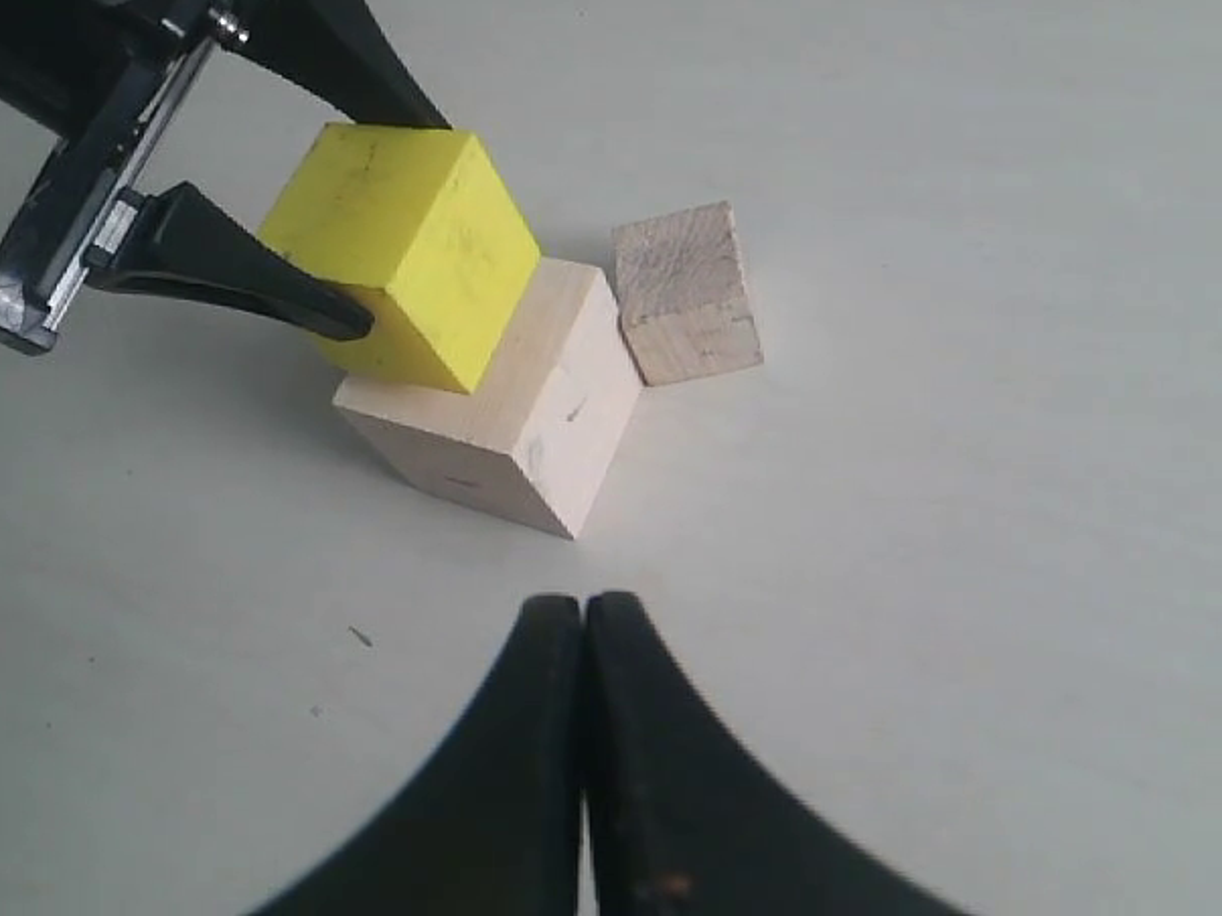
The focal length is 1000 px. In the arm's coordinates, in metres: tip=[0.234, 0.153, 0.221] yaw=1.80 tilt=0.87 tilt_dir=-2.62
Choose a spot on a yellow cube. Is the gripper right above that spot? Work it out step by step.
Yellow cube: pixel (422, 248)
Where the gripper would land: (796, 816)
Error right in the image ≈ -0.080 m
Error up in the image ≈ 0.144 m
Image right, in the arm's axes = (cos(yaw), sin(yaw)) = (cos(1.80), sin(1.80)) = (-0.227, 0.974)
Image up, in the arm's axes = (-sin(yaw), cos(yaw)) = (-0.974, -0.227)
Move = error right · image right + error up · image up = -0.080 · (-0.227, 0.974) + 0.144 · (-0.974, -0.227) = (-0.122, -0.111) m
New position = tip + move = (0.234, 0.153) + (-0.122, -0.111) = (0.112, 0.042) m
Distance to move = √((-0.122)² + (-0.111)²) = 0.165 m
Lined up (within 0.02 m)? 0.165 ≥ 0.02, so no
